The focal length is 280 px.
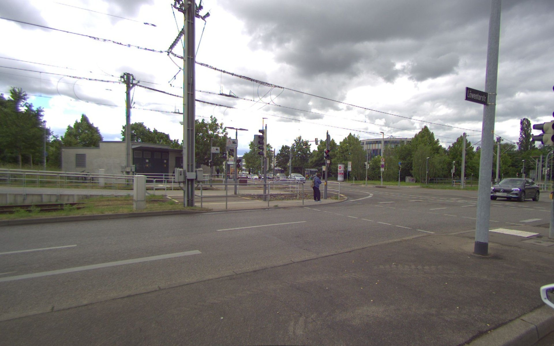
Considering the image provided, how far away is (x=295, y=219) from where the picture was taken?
8.94 meters

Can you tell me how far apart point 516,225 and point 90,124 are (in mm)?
49197

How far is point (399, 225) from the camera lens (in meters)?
8.22

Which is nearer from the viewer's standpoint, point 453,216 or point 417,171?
point 453,216

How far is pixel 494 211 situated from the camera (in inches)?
468

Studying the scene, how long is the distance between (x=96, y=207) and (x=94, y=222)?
9.17 feet

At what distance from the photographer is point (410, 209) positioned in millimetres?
12287

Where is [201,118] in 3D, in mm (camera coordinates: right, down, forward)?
(-8614, -6032, 31565)

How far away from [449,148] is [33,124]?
75.3 metres

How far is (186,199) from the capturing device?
37.0ft

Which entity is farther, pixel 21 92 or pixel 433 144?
pixel 433 144

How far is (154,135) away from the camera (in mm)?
51445

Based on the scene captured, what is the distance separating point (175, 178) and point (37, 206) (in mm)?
5346

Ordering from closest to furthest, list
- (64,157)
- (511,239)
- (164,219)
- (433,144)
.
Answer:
(511,239), (164,219), (64,157), (433,144)

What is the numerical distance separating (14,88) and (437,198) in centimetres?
3505

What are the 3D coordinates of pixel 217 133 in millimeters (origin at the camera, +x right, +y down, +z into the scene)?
(-6859, -4436, 31758)

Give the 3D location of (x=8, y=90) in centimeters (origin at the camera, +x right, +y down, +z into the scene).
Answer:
(-2350, -711, 2468)

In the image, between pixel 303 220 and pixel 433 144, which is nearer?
pixel 303 220

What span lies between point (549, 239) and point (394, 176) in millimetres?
52062

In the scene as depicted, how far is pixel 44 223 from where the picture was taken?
748 cm

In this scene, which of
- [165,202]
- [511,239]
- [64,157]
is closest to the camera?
[511,239]

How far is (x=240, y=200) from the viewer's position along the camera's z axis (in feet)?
46.6

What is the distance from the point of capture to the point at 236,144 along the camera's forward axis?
18111 mm
